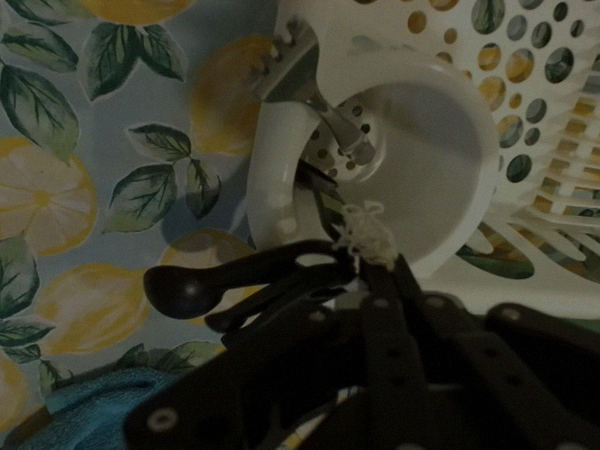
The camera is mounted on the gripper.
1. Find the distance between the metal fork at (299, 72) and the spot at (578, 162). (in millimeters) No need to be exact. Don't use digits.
two hundred seventy-four millimetres
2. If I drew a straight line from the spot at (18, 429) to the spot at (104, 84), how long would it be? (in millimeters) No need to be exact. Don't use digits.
two hundred sixty-six millimetres
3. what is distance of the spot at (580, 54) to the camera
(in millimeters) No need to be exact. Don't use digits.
three hundred twenty millimetres
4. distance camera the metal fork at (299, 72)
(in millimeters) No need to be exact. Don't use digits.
one hundred sixty-two millimetres
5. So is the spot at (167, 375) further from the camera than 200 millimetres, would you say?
yes
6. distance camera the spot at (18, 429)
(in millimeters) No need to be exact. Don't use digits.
three hundred forty-four millimetres
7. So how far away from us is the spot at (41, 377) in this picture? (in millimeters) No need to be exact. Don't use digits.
three hundred thirty-two millimetres
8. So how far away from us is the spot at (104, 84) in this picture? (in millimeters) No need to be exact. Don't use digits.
two hundred sixty-five millimetres
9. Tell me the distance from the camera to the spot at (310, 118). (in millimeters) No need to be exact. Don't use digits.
one hundred eighty-seven millimetres
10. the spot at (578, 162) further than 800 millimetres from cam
no
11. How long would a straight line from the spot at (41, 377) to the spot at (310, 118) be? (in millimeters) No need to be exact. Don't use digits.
two hundred eighty-five millimetres
